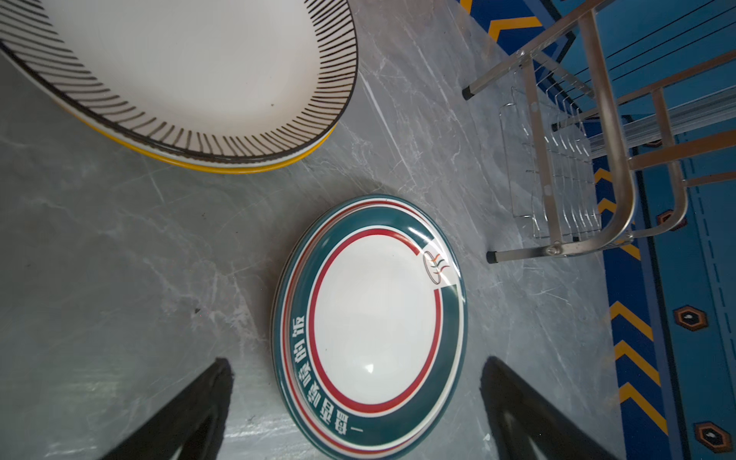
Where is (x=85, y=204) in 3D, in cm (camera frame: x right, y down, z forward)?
(-15.9, -1.1, 14.9)

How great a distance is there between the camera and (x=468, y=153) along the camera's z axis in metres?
0.368

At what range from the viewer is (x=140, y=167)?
0.165 m

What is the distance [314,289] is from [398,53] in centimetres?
28.7

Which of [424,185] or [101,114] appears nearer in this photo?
[101,114]

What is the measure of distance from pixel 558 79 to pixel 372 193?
0.583m

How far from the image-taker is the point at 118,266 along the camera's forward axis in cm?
15.3

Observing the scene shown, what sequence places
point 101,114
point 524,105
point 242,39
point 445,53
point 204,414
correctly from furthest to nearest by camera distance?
point 524,105, point 445,53, point 242,39, point 101,114, point 204,414

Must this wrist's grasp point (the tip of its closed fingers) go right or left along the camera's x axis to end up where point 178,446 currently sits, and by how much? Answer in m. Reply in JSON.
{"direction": "left", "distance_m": 0.046}

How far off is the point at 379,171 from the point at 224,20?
17.0 cm

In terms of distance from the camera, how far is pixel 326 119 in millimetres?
181

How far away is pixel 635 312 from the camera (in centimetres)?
59.0

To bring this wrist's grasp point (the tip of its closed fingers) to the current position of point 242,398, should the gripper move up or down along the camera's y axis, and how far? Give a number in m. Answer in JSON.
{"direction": "down", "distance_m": 0.060}

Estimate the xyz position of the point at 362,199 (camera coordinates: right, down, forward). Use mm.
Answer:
(2, -21, 218)

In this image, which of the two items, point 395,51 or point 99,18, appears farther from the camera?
point 395,51

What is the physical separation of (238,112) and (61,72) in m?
0.081

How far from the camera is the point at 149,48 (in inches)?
6.14

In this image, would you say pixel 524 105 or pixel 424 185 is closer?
pixel 424 185

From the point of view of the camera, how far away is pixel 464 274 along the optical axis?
0.325 m

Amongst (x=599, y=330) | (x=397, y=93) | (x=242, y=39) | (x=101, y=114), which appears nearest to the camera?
(x=101, y=114)

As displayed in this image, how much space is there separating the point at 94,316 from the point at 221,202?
0.298ft

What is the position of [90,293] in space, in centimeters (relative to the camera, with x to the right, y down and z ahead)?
(-15.2, 3.6, 14.5)

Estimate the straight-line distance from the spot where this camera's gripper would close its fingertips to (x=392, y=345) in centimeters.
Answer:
14.7

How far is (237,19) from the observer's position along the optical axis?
18.9 centimetres

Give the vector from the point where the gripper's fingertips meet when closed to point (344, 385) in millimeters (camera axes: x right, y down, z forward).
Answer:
(-12, 64, 102)

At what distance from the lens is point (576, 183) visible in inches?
23.19

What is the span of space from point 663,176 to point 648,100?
0.562 feet
